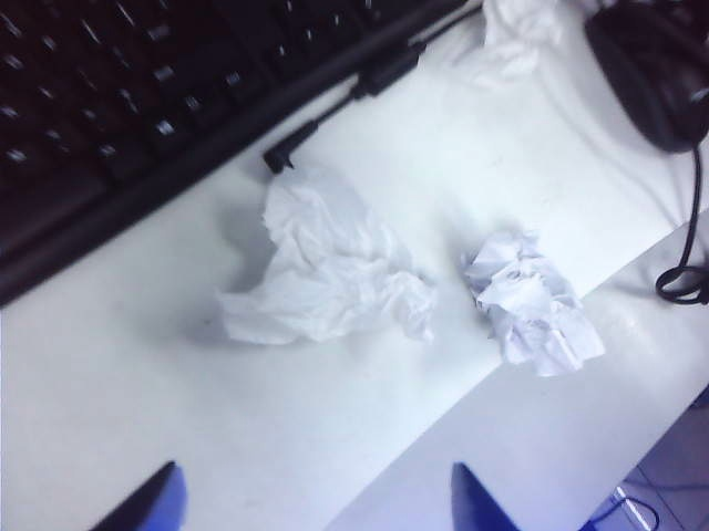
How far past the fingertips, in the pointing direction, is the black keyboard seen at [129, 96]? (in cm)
18.7 cm.
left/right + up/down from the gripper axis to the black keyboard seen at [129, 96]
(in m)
Left by 0.105 m, up by 0.033 m.
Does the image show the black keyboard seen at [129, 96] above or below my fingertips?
Above.
